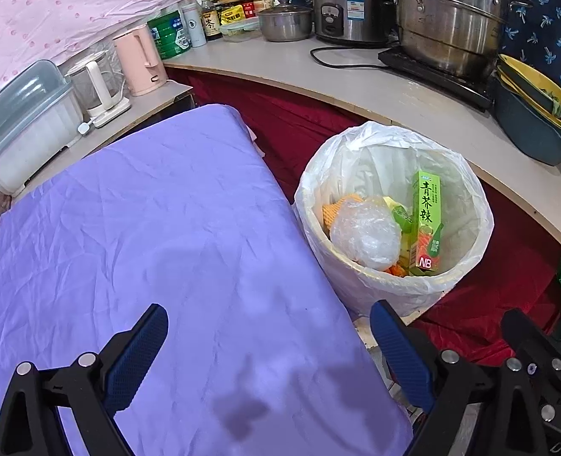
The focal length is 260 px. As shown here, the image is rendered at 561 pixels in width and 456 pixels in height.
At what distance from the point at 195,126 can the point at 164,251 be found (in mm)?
287

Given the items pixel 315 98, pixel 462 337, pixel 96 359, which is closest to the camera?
pixel 96 359

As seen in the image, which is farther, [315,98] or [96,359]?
[315,98]

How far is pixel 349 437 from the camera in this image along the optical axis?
0.571 ft

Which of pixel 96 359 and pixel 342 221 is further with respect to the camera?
pixel 342 221

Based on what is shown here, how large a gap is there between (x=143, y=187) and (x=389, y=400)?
1.454 feet

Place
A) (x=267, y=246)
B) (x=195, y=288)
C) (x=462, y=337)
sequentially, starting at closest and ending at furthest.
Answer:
(x=195, y=288), (x=267, y=246), (x=462, y=337)

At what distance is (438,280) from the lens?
22.0 centimetres

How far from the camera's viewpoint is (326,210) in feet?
1.283

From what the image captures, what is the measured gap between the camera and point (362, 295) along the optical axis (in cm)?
26.7

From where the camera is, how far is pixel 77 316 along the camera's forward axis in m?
0.247

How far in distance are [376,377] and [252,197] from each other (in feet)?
0.870

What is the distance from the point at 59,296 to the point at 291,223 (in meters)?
0.349

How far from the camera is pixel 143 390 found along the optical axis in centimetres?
20.2

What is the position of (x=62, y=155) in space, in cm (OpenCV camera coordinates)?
(-65.8, -22.3, 56.4)

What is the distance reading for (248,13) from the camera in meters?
0.826

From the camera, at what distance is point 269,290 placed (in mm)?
268

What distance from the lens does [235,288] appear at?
0.270m

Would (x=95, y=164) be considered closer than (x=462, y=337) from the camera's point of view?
Yes

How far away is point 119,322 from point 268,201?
24.3 cm

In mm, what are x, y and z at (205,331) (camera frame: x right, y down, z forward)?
(-76, 106, 242)

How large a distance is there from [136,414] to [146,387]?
3.6 cm

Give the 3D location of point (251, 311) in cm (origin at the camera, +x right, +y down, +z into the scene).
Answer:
(-2.9, 8.5, 25.5)
